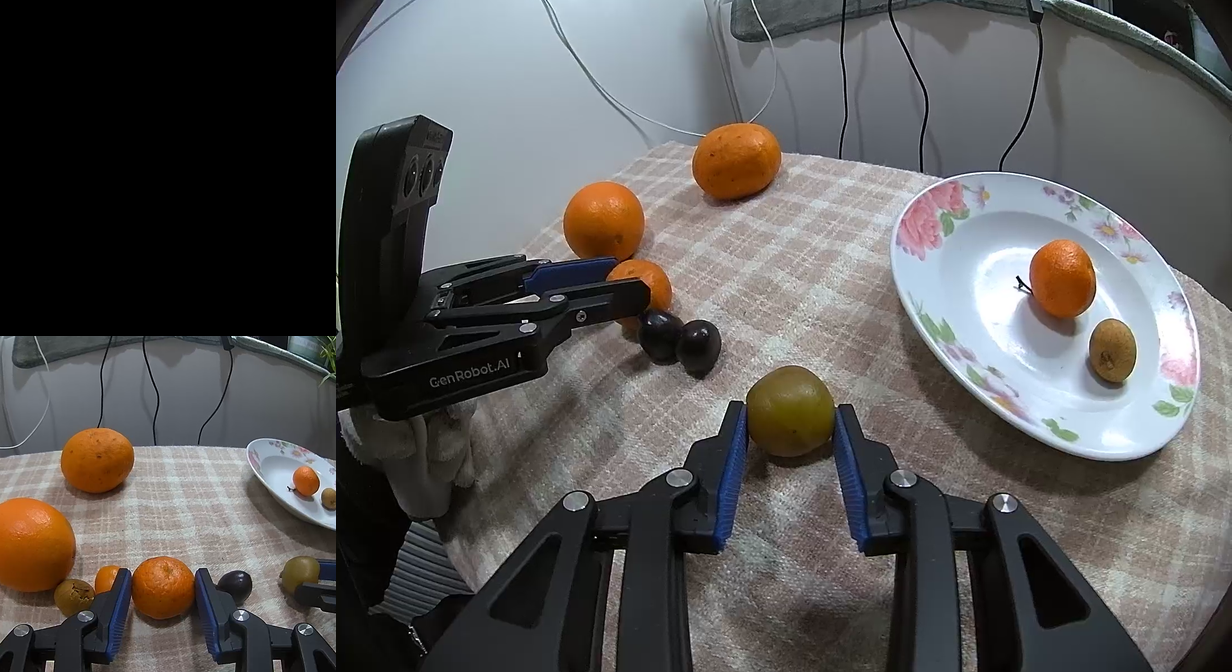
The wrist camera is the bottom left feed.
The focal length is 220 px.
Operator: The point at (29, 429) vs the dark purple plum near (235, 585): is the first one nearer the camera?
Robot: no
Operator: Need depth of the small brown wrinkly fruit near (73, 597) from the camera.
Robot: 4.4 in
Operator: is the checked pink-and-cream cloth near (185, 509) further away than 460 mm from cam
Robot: no
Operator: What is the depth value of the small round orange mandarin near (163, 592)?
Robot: 4.3 in
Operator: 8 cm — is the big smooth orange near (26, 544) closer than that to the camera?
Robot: no
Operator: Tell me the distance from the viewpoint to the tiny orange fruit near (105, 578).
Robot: 4.9 in
